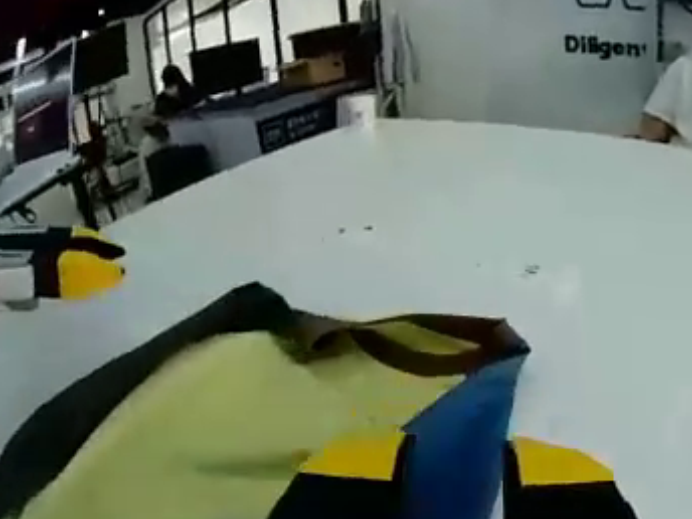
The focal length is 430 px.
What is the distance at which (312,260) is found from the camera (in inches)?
18.18

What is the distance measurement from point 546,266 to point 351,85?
2406mm

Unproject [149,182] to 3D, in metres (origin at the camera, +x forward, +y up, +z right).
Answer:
(2.777, 0.521, -1.427)

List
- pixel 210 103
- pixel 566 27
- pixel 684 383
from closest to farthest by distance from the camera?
pixel 684 383 → pixel 566 27 → pixel 210 103

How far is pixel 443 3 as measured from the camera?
2299mm

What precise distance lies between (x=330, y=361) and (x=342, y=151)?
2.082 feet

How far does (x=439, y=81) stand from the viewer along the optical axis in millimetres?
2580

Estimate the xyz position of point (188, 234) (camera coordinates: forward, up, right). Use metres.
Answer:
(0.604, 0.035, -0.238)

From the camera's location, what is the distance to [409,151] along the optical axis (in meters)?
0.79

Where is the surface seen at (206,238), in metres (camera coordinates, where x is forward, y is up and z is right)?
(0.574, 0.028, -0.198)

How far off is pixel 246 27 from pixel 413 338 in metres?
5.10

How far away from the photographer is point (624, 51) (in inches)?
71.82

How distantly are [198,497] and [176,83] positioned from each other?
351.2 centimetres

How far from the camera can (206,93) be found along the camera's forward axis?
9.069 feet

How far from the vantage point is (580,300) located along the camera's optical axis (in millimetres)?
314

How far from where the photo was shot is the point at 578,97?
2.13 m

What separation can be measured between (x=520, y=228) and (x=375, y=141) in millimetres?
537

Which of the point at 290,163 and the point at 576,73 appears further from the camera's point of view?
the point at 576,73

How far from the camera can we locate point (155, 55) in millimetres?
5841

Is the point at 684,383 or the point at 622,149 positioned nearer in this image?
the point at 684,383

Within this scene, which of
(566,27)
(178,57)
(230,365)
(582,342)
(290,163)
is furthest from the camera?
(178,57)

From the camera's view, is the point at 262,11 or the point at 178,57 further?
the point at 178,57

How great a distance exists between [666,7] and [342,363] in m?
2.52
